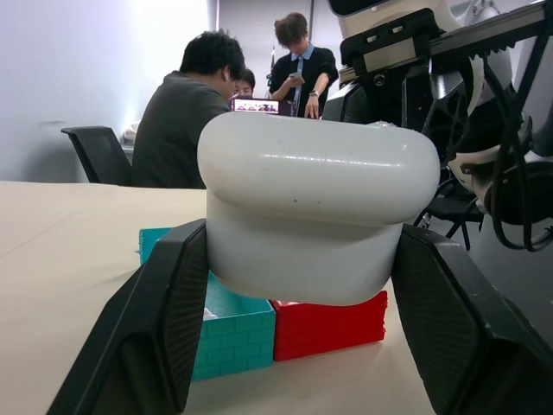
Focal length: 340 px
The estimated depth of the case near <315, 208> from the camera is seven centimetres.
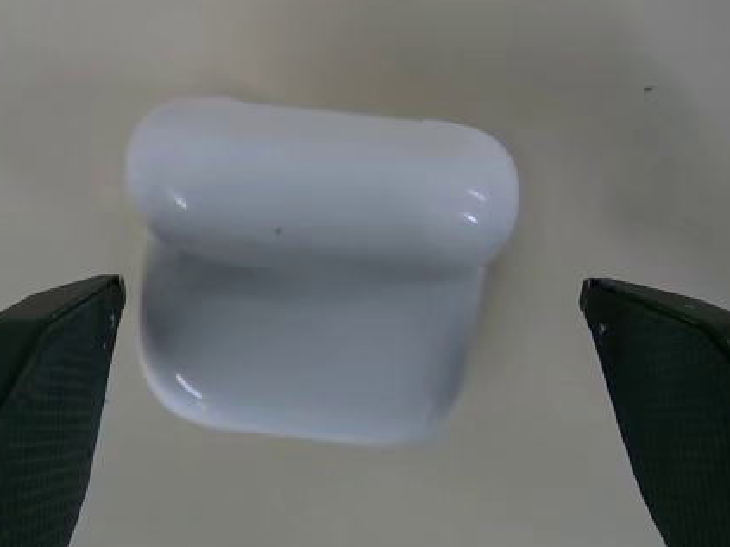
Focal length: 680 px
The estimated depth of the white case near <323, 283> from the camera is ten centimetres.
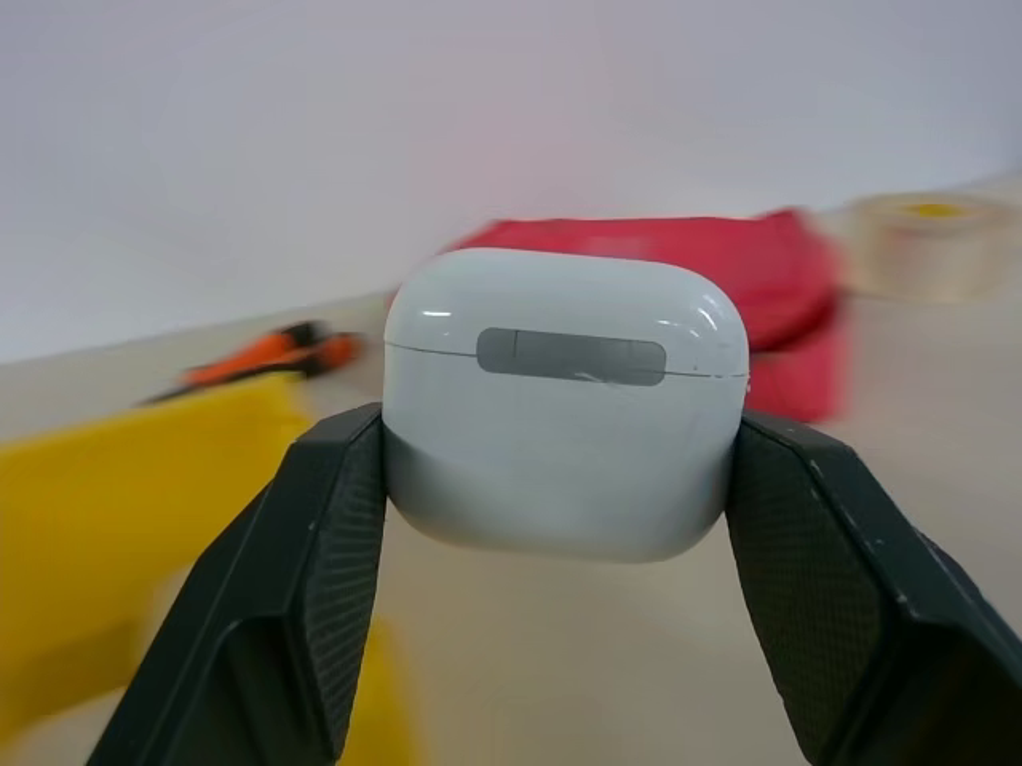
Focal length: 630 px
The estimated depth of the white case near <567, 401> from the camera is nine centimetres.
